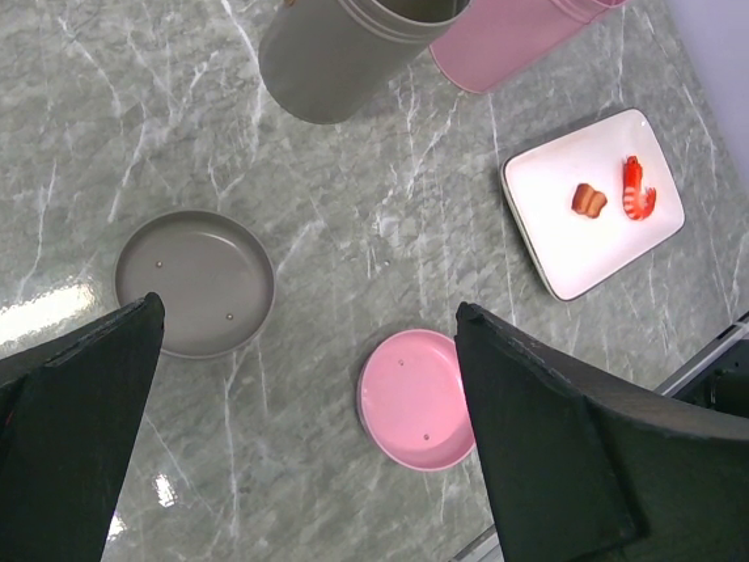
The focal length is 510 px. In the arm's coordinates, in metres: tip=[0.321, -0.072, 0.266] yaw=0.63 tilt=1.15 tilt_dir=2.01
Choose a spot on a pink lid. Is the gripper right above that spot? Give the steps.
Pink lid: pixel (413, 405)
Where the gripper would land: (186, 346)
Error right in the picture ≈ 0.189 m
Error up in the picture ≈ -0.044 m
Picture right, in the arm's axes = (cos(yaw), sin(yaw)) = (cos(0.63), sin(0.63)) = (0.808, 0.589)
Picture up, in the arm's axes = (-sin(yaw), cos(yaw)) = (-0.589, 0.808)
Move = error right · picture right + error up · picture up = 0.189 · (0.808, 0.589) + (-0.044) · (-0.589, 0.808) = (0.179, 0.076) m
New position = tip + move = (0.321, -0.072) + (0.179, 0.076) = (0.500, 0.004) m
Distance to move = √(0.179² + 0.076²) = 0.194 m
Lined up (within 0.02 m)? 0.194 ≥ 0.02, so no
